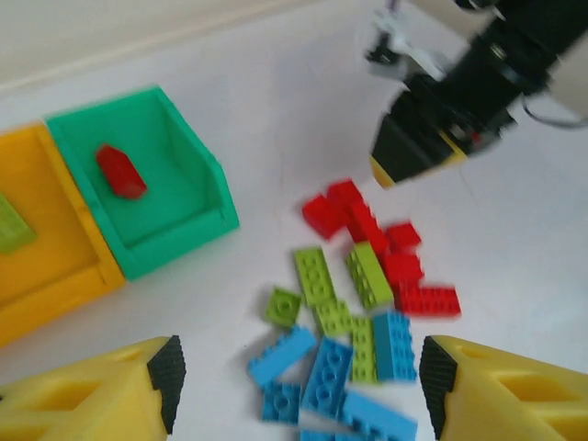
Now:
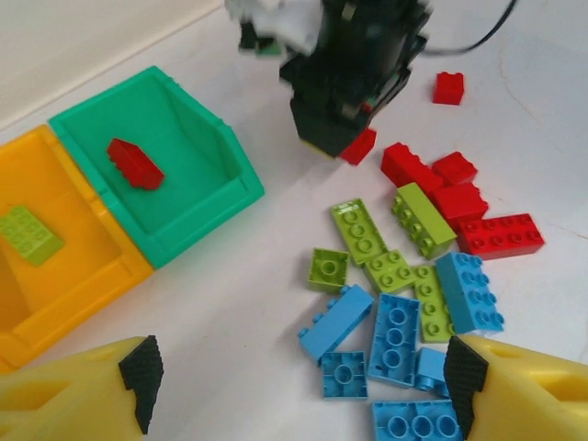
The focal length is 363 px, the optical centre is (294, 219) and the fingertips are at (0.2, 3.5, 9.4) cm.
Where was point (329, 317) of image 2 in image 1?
[277, 350]
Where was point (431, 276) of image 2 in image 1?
[367, 327]
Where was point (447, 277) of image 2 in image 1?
[380, 331]
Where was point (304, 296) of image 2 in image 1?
[258, 327]
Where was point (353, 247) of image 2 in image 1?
[307, 289]
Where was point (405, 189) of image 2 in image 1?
[360, 246]
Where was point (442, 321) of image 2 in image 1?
[369, 366]
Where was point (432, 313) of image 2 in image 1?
[362, 359]
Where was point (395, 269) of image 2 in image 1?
[339, 316]
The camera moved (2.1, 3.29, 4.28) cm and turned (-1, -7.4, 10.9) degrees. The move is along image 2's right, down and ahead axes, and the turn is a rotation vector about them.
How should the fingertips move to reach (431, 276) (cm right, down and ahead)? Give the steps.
Match in image 1: (367, 327)
Lens distortion: small
With the camera's turn undone = (367, 327) rotated by (1, 7.4, -10.9) degrees = (436, 303)
Disparity in y = 303 − 276 = 27 px
Pixels from centre = 303 − 219 = 84 px
Depth = (focal length × move down − pixels from centre × move ahead) / disparity = (363 × 3.29 − 84 × 4.28) / 27 = (1194.27 − 359.52) / 27 = 834.75 / 27 = 30.9 cm
Right of the camera = (x − centre x) × depth / focal length = (431 − 294) × 30.9 / 363 = 11.7 cm
Down from the camera = (y − centre y) × depth / focal length = (276 − 219) × 30.9 / 363 = 4.9 cm
From the fingertips = (right, down, depth) − fingertips = (11.7, 4.9, 30.9) − (0.2, 3.5, 9.4) = (11.5, 1.4, 21.5) cm
Between the fingers? no
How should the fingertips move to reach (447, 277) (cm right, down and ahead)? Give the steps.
Match in image 1: (380, 331)
Lens distortion: small
With the camera's turn undone = (380, 331) rotated by (1, 7.4, -10.9) degrees = (451, 305)
Disparity in y = 305 − 277 = 28 px
Pixels from centre = 305 − 219 = 86 px
Depth = (focal length × move down − pixels from centre × move ahead) / disparity = (363 × 3.29 − 86 × 4.28) / 28 = (1194.27 − 368.08) / 28 = 826.19 / 28 = 29.5 cm
Right of the camera = (x − centre x) × depth / focal length = (447 − 294) × 29.5 / 363 = 12.4 cm
Down from the camera = (y − centre y) × depth / focal length = (277 − 219) × 29.5 / 363 = 4.7 cm
From the fingertips = (right, down, depth) − fingertips = (12.4, 4.7, 29.5) − (0.2, 3.5, 9.4) = (12.2, 1.2, 20.1) cm
Between the fingers? no
